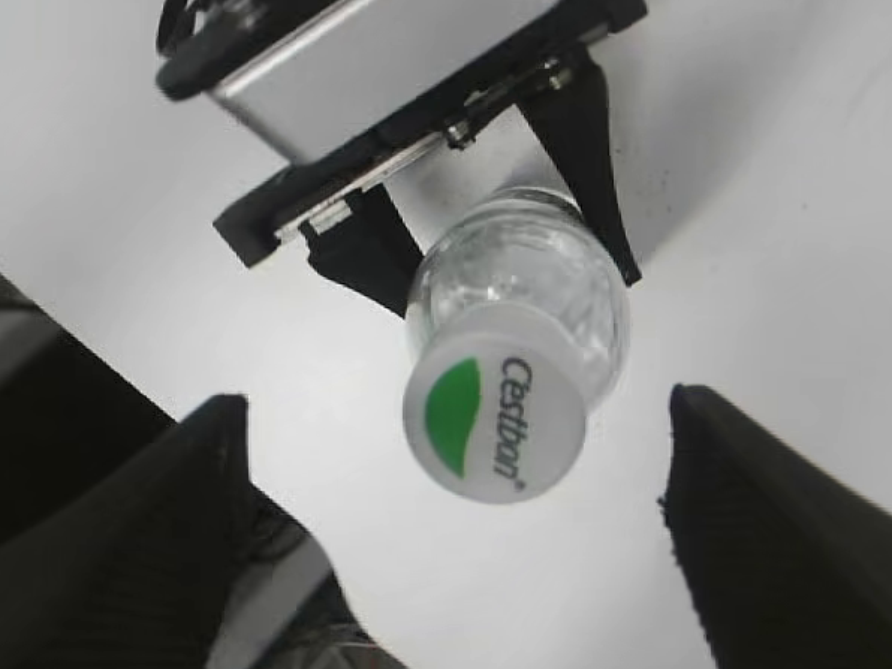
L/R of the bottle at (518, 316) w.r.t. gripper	right
